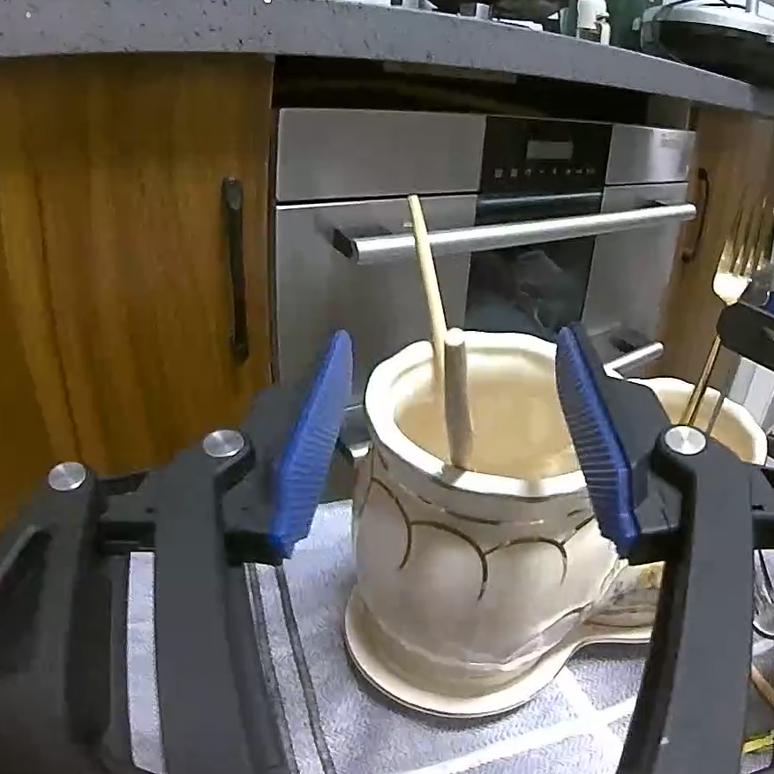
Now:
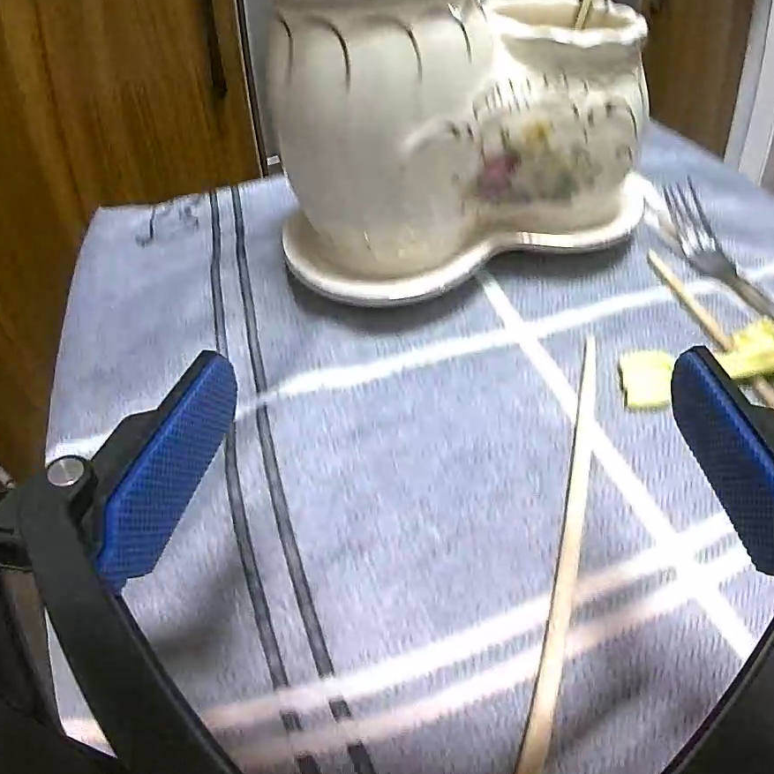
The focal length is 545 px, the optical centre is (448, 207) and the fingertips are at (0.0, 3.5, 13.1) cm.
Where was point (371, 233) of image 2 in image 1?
[467, 662]
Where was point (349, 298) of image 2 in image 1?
[430, 710]
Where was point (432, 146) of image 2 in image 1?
[556, 625]
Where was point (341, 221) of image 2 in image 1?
[435, 659]
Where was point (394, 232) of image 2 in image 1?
[491, 669]
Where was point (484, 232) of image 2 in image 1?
[574, 637]
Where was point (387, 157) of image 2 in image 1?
[510, 637]
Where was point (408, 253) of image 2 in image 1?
[498, 675]
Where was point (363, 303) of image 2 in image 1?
[444, 714]
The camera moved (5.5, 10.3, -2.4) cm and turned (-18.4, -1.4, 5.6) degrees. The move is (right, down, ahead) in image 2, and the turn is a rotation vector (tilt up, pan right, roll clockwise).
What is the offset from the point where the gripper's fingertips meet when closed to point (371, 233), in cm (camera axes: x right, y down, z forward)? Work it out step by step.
Match in image 1: (467, 662)
Lens distortion: too large to triangulate
Depth: about 21.4 cm
Right of the camera = (x - centre x) * depth / focal length = (371 - 448) * 21.4 / 545 = -3.0 cm
Down from the camera = (y - centre y) * depth / focal length = (233 - 207) * 21.4 / 545 = 1.0 cm
From the fingertips = (right, down, depth) - fingertips = (-3.0, 1.0, 21.4) - (0.0, 3.5, 13.1) = (-3.0, -2.5, 8.3) cm
If I closed now, would that point be between the fingertips? no
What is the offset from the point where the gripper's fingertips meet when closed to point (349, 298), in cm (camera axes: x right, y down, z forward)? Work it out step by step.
Match in image 1: (430, 710)
Lens distortion: too large to triangulate
Depth: about 22.0 cm
Right of the camera: about -4.1 cm
Down from the camera: about 3.8 cm
From the fingertips = (right, down, depth) - fingertips = (-4.1, 3.8, 22.0) - (0.0, 3.5, 13.1) = (-4.1, 0.3, 8.9) cm
If I closed now, would that point be between the fingertips? no
